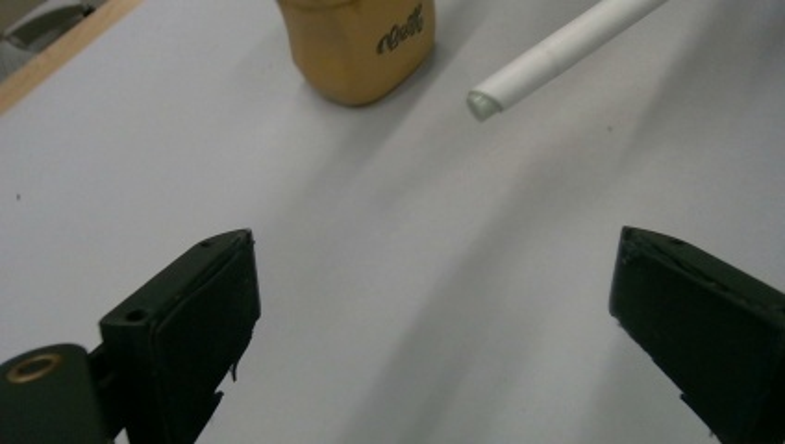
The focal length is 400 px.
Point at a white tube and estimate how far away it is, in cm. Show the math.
Position in the image: (576, 41)
Endpoints: (553, 33), (574, 64)
Apparent size = sqrt((574 - 553)^2 + (64 - 33)^2) = 37 px
True size: about 1.2 cm
Depth = focal length * true size / apparent size = 400 * 1.2 / 37 = 13.0 cm
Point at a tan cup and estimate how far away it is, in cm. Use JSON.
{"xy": [361, 41], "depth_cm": 19.3}
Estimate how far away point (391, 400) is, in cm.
15.2
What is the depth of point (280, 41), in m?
0.28
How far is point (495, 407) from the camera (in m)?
0.14
